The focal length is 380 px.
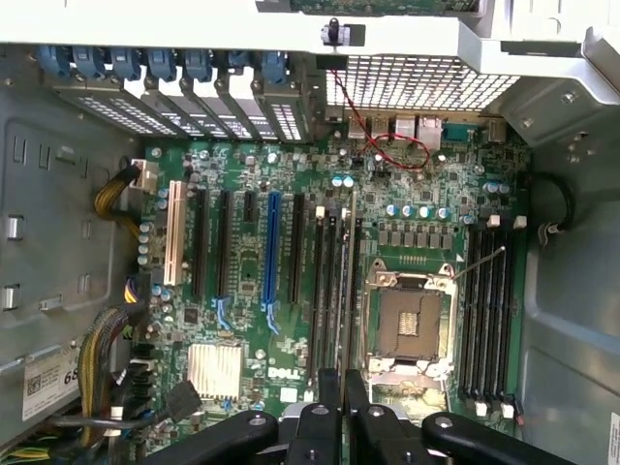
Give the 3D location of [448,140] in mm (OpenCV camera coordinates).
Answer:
(114, -79, 312)

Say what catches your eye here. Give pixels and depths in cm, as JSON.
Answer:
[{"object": "ram", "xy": [352, 281], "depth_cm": 31.6}]

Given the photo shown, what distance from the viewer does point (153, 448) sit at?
0.327 metres

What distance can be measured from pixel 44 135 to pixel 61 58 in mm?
46

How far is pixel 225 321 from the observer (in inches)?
12.71

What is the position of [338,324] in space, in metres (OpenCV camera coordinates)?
(0.024, 0.072, 0.314)

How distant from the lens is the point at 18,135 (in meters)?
0.206

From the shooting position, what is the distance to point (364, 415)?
0.332 ft

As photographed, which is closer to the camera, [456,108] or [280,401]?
[456,108]

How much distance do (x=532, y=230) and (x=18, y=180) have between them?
35.5 centimetres

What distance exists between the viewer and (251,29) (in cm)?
16.9

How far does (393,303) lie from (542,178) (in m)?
0.148

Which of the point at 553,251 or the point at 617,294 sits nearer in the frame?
the point at 617,294

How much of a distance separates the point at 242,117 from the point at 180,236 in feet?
0.387

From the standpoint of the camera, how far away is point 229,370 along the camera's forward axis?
0.315 meters

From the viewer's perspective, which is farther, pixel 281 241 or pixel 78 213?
pixel 281 241

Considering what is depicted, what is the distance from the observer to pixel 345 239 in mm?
315

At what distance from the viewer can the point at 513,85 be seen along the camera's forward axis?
0.227 meters
